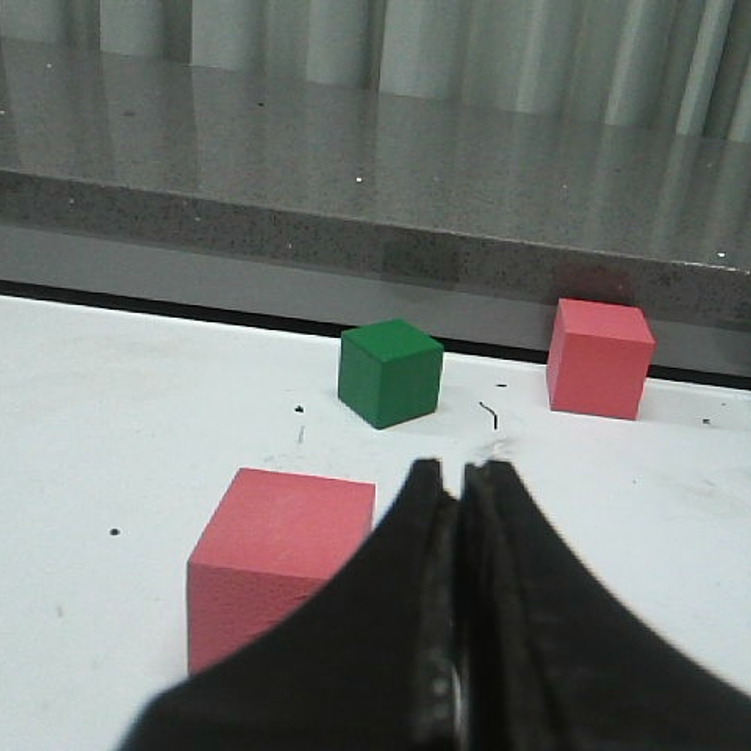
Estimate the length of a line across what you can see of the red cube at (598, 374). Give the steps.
Actual size ≈ 7.8 cm
Endpoints: (594, 413), (607, 304)
Size in pixels = √((607 - 594)² + (413 - 304)²) = 110 px
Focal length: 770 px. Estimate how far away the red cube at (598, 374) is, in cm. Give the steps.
Depth = focal length · actual size / size in pixels = 770 · 7.8 / 110 = 54.6 cm
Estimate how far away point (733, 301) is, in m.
0.56
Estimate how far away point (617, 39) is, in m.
1.08
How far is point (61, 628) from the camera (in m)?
0.31
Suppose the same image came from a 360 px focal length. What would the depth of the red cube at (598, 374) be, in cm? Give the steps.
Depth = focal length · actual size / size in pixels = 360 · 7.8 / 110 = 25.5 cm
